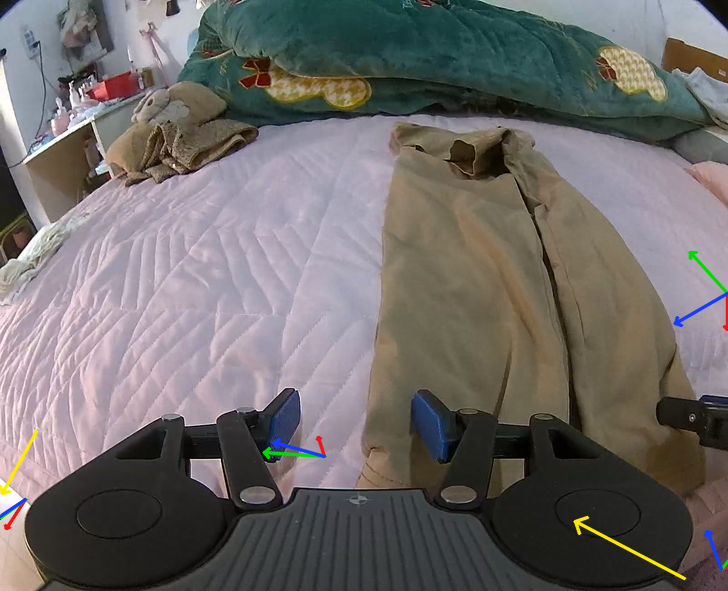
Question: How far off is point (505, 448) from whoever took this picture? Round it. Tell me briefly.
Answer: About 0.09 m.

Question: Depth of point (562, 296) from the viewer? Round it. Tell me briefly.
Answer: I'd estimate 0.21 m.

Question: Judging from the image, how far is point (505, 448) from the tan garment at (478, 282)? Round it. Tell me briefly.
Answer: Straight line: 0.16 m.

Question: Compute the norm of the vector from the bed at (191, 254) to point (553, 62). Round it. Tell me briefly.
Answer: Just about 0.84 m.

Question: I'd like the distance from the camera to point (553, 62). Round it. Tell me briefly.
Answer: The camera is 0.53 m from point (553, 62).

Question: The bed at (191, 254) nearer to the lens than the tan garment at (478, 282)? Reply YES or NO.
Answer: NO

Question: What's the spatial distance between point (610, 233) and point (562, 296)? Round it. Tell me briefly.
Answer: Around 0.10 m, point to point.

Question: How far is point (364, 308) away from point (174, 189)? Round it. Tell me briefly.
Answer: My estimate is 0.41 m.

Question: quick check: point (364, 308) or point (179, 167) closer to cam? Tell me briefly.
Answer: Point (364, 308) is nearer.

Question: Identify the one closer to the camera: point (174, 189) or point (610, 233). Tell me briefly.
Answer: Point (610, 233), by the look of it.

